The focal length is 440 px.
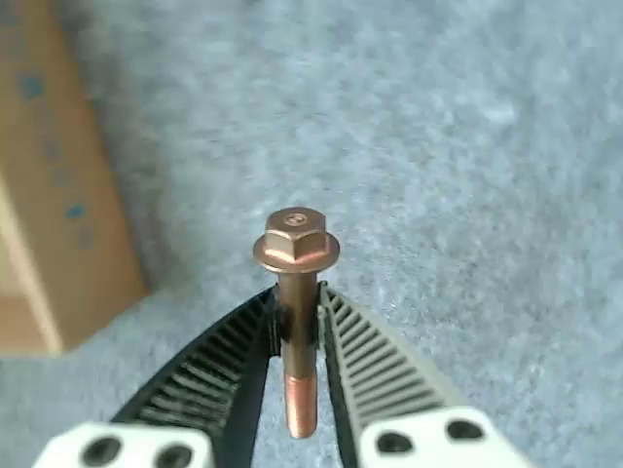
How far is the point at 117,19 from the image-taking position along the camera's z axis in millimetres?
157

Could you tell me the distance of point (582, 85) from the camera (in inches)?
5.21

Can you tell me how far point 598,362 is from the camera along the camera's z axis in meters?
0.159

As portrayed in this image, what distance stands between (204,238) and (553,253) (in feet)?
0.427

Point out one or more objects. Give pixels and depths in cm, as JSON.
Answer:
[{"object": "copper bolt", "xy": [297, 245], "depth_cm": 10.4}, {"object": "cardboard box wall", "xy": [58, 205], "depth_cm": 15.4}]

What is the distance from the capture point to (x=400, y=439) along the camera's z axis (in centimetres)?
7.5

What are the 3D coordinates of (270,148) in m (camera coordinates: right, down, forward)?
(-0.015, -0.032, 0.162)

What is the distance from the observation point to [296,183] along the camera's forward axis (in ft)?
0.538

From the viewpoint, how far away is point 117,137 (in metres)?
0.175

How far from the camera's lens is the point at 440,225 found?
0.157m

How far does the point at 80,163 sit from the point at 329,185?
0.310 ft

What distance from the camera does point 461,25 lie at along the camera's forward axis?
0.440 feet

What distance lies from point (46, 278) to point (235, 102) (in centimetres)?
8.7

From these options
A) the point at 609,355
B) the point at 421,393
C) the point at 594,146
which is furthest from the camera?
the point at 609,355

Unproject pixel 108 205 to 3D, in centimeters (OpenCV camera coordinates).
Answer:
(-8.3, -1.2, 17.9)

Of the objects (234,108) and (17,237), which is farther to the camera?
(234,108)

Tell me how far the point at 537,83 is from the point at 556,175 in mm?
30

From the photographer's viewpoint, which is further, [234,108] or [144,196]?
[144,196]
